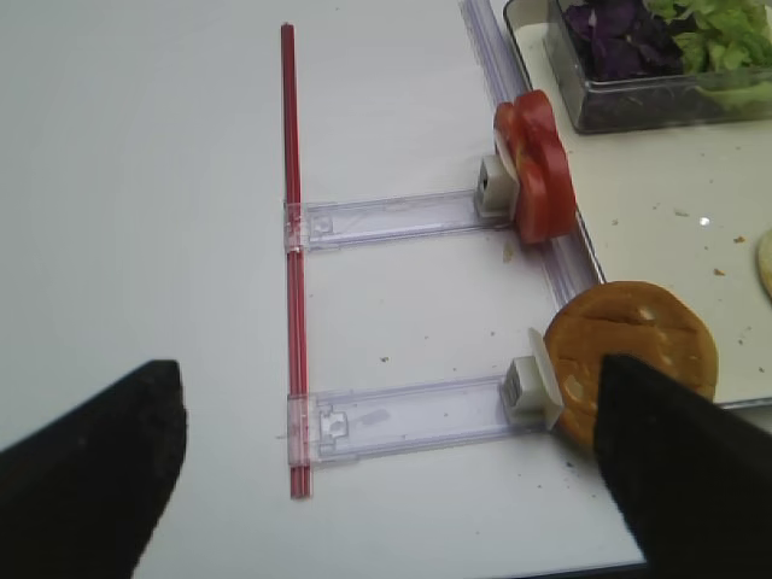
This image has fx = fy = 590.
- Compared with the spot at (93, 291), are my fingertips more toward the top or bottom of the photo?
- Bottom
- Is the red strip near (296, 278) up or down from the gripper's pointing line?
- Down
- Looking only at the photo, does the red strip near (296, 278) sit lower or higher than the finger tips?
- Higher
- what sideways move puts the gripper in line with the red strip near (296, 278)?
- Left by 58 mm
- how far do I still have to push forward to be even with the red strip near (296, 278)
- 251 mm
